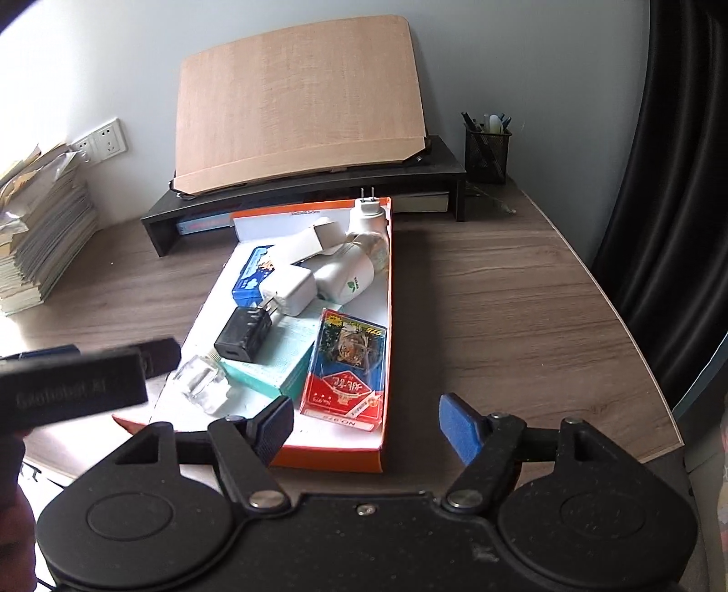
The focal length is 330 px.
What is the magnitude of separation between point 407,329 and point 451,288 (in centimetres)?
7.5

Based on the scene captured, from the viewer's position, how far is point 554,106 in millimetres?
491

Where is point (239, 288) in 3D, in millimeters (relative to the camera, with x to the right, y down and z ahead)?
(-132, -32, 338)

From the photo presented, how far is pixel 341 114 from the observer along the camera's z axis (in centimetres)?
41.9

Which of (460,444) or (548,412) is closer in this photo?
(460,444)

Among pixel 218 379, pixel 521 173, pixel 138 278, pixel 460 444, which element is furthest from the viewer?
pixel 521 173

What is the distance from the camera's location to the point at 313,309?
30.4 cm

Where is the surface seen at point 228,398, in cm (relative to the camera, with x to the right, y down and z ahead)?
(-12.3, 7.1, 28.2)

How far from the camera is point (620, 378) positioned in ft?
0.82

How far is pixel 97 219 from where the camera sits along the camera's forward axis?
63.4cm

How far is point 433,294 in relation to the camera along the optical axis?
35.5cm

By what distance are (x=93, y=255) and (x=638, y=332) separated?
119.9 centimetres

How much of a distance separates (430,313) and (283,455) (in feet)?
0.65

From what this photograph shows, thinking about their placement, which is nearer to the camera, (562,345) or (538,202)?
(562,345)

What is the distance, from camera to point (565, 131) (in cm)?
52.4

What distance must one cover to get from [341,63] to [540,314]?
440 mm

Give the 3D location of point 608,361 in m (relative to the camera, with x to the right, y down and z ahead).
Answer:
(0.234, 0.041, 0.265)

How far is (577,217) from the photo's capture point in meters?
0.66

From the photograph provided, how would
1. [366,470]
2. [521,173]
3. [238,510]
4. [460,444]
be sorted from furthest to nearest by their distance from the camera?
[521,173] > [366,470] > [460,444] > [238,510]

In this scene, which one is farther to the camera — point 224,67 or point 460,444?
point 224,67

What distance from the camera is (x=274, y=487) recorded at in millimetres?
60

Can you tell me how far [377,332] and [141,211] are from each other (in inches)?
27.36

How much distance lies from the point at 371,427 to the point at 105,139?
0.79 meters
